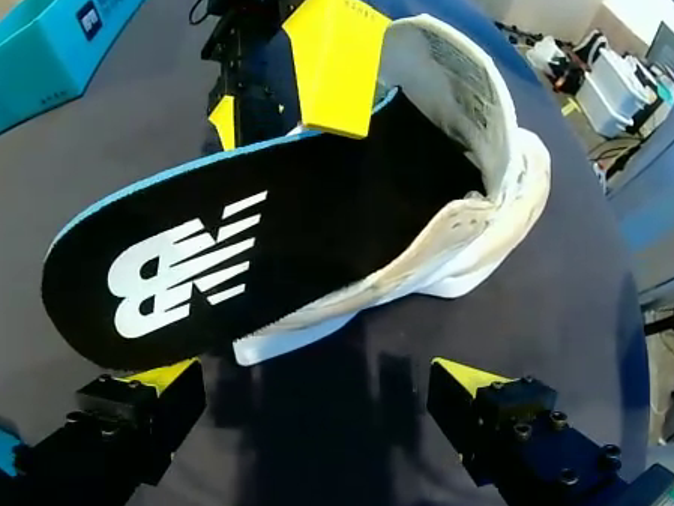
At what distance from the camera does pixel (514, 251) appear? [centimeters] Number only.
23.8
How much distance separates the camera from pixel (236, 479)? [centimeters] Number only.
16.3
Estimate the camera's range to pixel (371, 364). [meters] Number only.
0.200
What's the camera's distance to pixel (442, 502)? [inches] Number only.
6.5
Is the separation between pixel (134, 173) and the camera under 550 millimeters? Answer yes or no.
Yes.
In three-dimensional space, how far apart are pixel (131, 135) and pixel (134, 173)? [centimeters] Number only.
5.3
